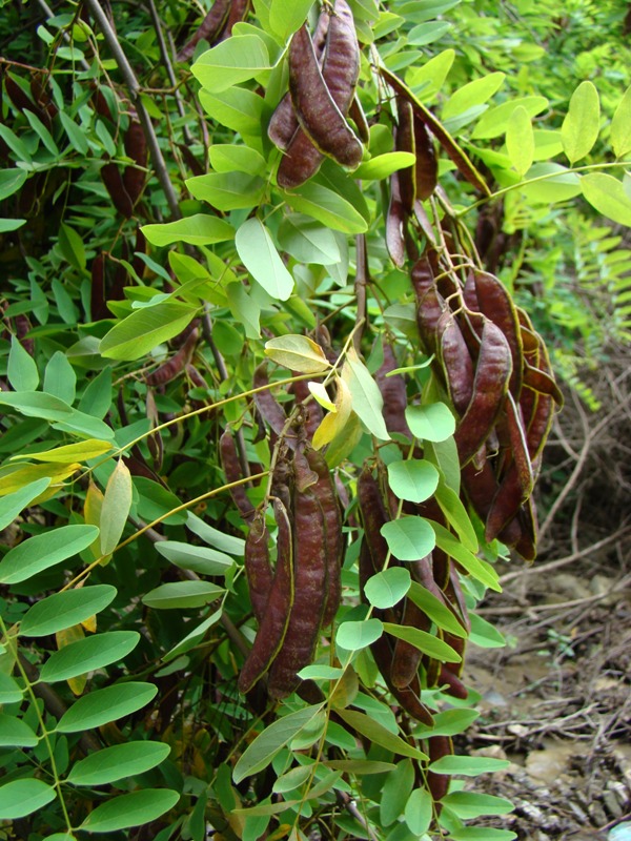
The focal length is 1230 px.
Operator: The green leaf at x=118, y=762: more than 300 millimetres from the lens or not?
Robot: Yes
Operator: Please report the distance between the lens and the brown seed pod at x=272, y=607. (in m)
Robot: Maybe 0.473 metres.
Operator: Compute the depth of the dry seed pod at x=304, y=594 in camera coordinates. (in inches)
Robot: It's roughly 18.5 inches from the lens.
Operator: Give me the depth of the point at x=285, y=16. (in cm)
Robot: Around 47.0 centimetres.
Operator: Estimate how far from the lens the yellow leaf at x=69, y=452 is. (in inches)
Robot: Around 19.0 inches.
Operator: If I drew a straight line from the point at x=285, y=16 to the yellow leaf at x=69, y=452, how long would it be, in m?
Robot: I get 0.187 metres.
